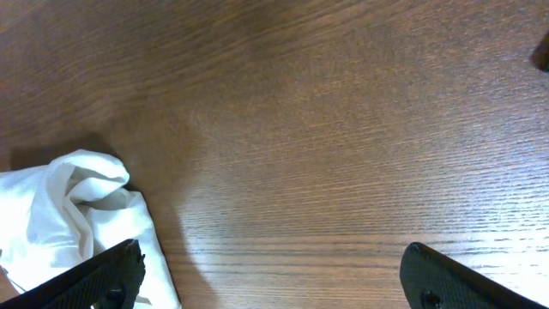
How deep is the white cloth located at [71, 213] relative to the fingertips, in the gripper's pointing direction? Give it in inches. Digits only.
5.2
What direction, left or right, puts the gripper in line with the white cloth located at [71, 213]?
left
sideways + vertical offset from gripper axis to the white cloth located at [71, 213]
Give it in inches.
7.2 left; 3.2 down
